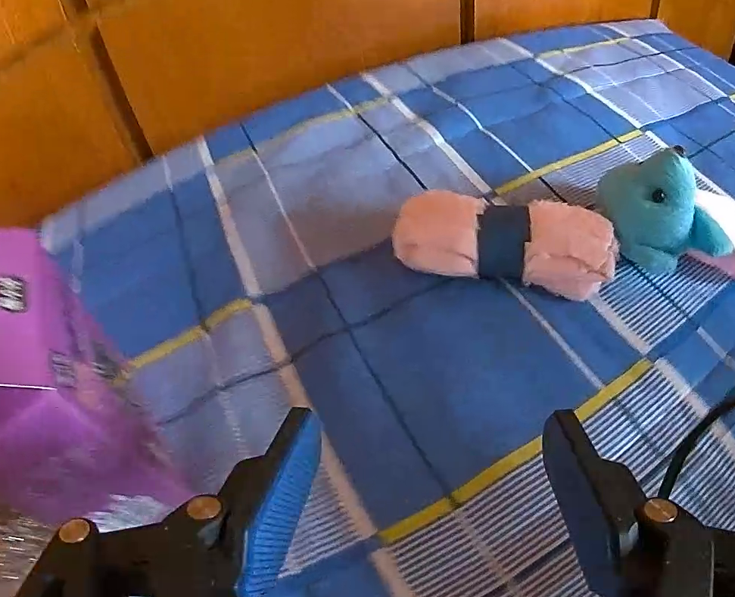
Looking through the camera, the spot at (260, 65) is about 0.41 m away.
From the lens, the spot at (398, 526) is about 0.19 m away.
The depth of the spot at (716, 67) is 0.40 m.
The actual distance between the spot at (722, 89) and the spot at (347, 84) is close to 0.42 m.
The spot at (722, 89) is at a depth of 0.37 m.
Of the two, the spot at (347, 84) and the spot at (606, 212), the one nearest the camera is the spot at (606, 212).
